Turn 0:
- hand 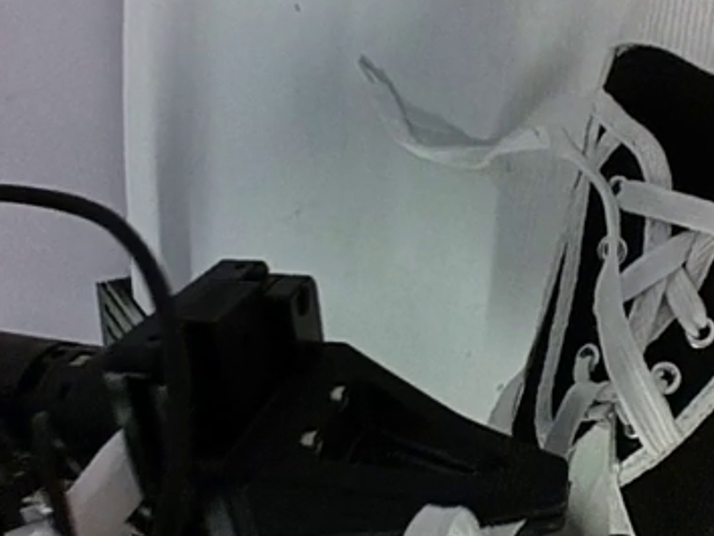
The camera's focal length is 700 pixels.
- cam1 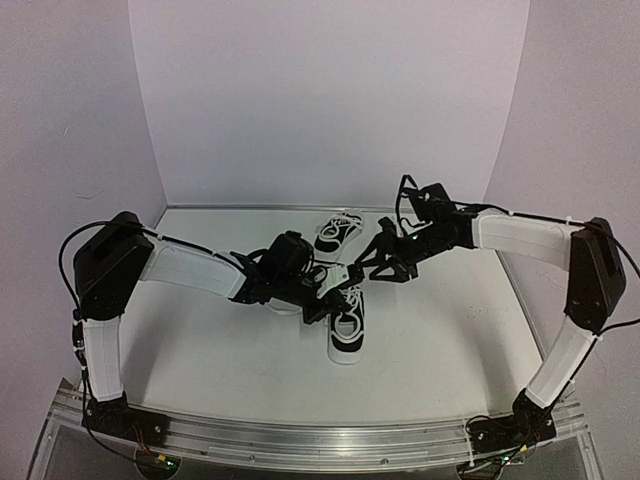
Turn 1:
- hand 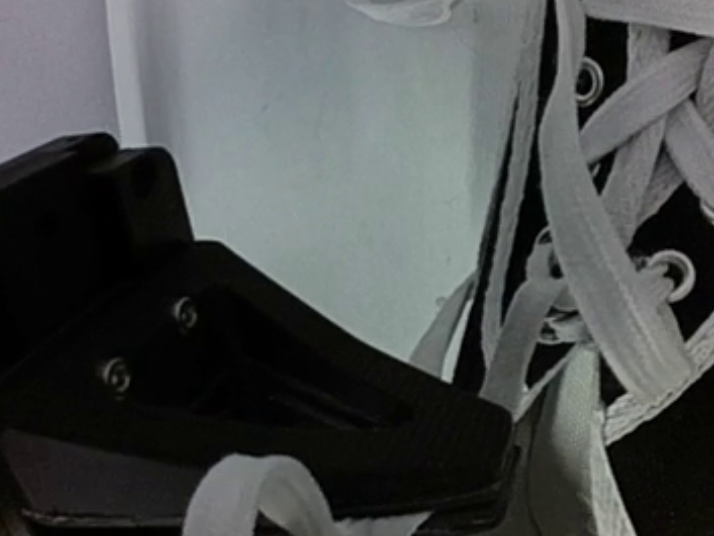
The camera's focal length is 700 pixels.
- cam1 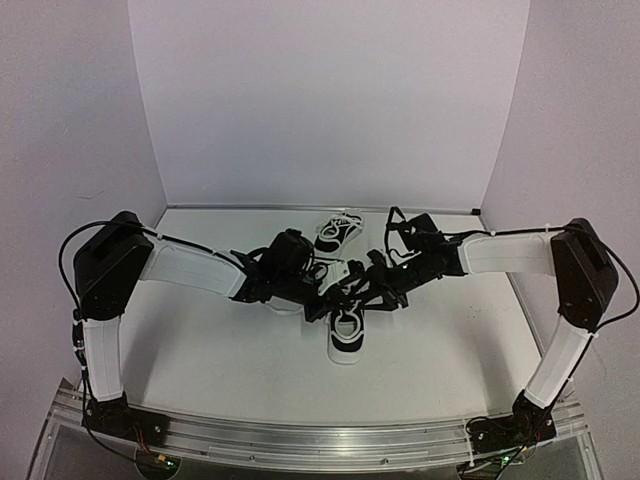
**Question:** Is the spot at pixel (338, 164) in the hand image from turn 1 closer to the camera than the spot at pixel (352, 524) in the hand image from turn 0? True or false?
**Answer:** False

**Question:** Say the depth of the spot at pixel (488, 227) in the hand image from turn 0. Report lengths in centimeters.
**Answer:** About 28.5 centimetres

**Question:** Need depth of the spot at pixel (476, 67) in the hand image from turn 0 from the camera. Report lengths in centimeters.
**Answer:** About 27.2 centimetres

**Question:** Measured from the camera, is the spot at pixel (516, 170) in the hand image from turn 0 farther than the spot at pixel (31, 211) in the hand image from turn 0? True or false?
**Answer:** False

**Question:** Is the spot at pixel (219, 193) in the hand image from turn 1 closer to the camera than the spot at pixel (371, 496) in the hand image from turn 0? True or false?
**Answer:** False

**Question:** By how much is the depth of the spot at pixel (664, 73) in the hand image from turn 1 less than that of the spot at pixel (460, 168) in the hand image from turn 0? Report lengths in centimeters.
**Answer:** 19.3 centimetres

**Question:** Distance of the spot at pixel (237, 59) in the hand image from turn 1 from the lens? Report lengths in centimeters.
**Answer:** About 36.6 centimetres

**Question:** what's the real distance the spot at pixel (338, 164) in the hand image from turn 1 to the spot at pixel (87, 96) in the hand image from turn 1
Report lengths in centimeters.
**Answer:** About 44.2 centimetres

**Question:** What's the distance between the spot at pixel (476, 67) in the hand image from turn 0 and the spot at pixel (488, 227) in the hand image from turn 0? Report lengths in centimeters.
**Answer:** About 6.6 centimetres

